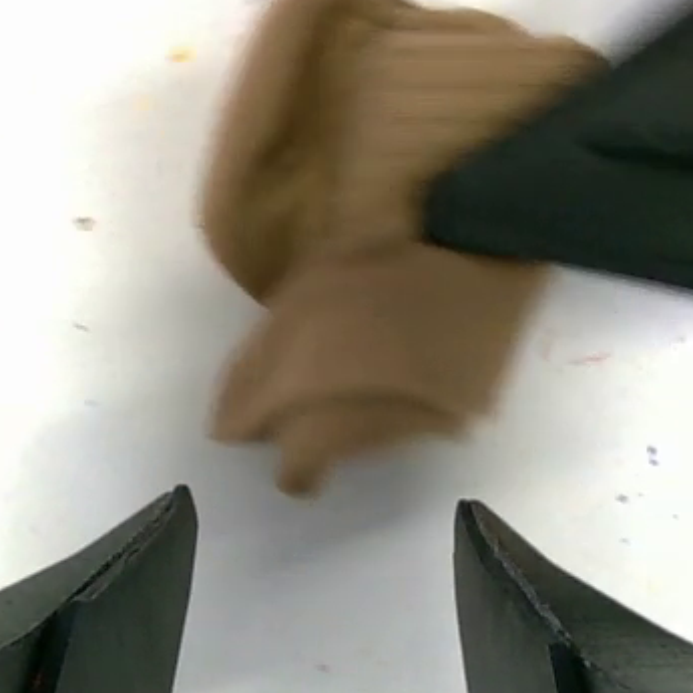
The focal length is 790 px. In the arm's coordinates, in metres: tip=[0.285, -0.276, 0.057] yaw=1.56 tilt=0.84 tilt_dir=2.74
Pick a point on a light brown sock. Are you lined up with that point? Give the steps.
Light brown sock: pixel (382, 344)
Going straight down, the gripper lands at: (290, 492)
Gap right in the picture ≈ 0.015 m
Gap up in the picture ≈ 0.031 m
Picture right, in the arm's axes = (cos(yaw), sin(yaw)) = (cos(1.56), sin(1.56)) = (0.011, 1.000)
Picture up, in the arm's axes = (-sin(yaw), cos(yaw)) = (-1.000, 0.011)
Move = gap right · picture right + gap up · picture up = 0.015 · (0.011, 1.000) + 0.031 · (-1.000, 0.011) = (-0.031, 0.015) m
Target = tip + move = (0.285, -0.276) + (-0.031, 0.015) = (0.254, -0.261) m
Length of the move = √((-0.031)² + 0.015²) = 0.034 m
Lined up (within 0.02 m)? 0.034 ≥ 0.02, so no
